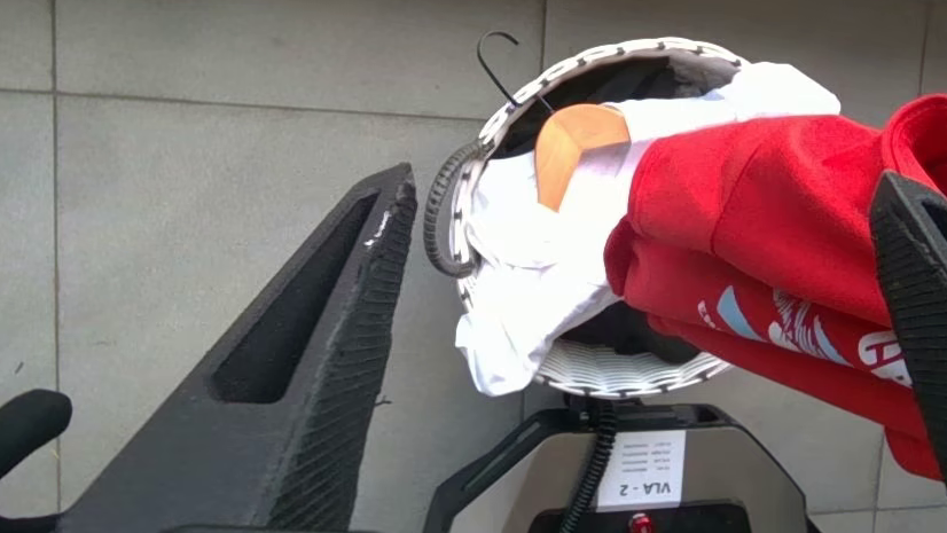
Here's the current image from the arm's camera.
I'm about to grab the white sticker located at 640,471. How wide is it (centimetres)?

9.7 cm

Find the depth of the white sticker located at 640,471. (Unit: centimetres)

89.1 cm

